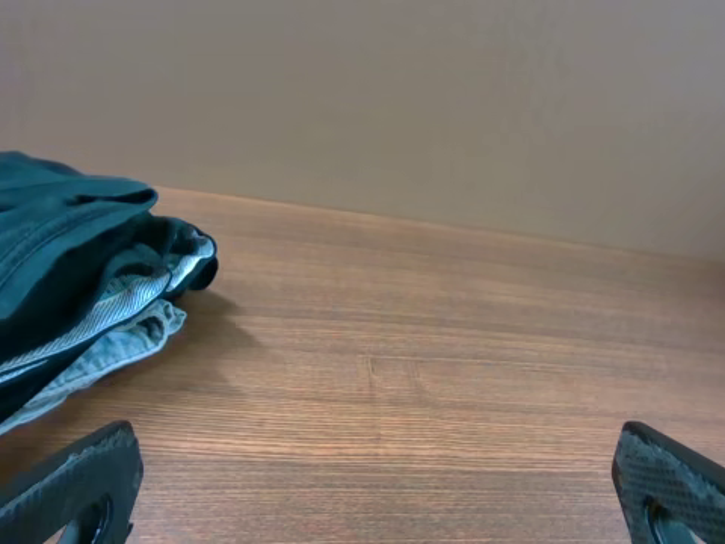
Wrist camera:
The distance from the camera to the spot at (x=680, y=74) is 553 millimetres.
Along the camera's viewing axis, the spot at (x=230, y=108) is 546 millimetres out.
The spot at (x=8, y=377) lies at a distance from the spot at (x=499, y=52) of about 520 millimetres.
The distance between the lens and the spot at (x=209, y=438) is 295 millimetres.
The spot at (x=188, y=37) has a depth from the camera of 506 millimetres.
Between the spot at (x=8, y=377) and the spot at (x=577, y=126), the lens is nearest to the spot at (x=8, y=377).
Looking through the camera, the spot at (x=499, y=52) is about 529 millimetres away.
